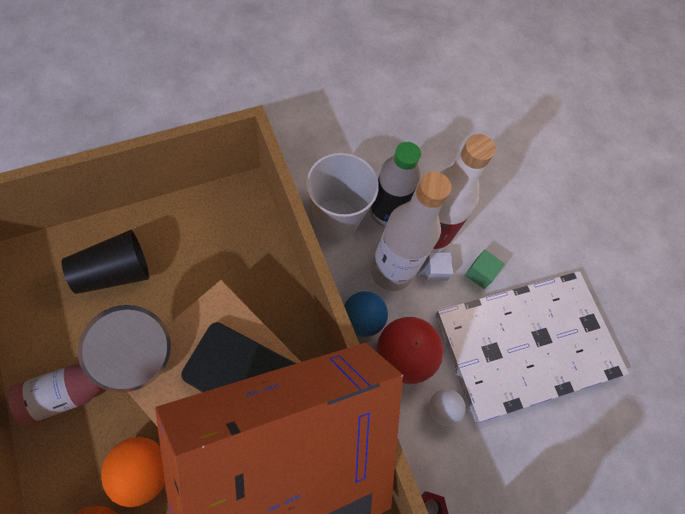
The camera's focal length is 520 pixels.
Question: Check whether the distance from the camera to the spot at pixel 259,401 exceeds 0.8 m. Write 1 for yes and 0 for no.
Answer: 0

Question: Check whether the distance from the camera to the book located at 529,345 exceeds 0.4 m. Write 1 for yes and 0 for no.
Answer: 1

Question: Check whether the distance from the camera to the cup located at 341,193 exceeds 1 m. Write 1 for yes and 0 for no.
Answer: 0

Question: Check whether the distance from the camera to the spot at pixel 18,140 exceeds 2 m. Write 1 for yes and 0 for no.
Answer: 0

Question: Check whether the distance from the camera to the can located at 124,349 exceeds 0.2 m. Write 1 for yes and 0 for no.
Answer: 1

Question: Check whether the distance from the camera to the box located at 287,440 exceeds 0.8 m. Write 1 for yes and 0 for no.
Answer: 0

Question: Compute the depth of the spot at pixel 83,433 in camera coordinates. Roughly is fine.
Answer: 0.60 m

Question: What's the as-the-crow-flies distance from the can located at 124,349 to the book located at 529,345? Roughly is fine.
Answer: 0.48 m

